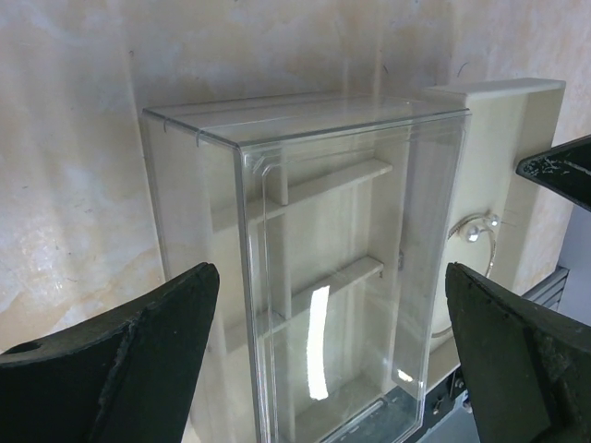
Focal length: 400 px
Input: Work out how far the surface at (126, 116) is from the camera's viewpoint. [millimetres]
Output: 206 mm
Input: i need the depth for the surface at (44, 30)
[millimetres]
Output: 177 mm
Input: Which is the more distant of the surface at (55, 77) and the surface at (446, 230)?
Output: the surface at (446, 230)
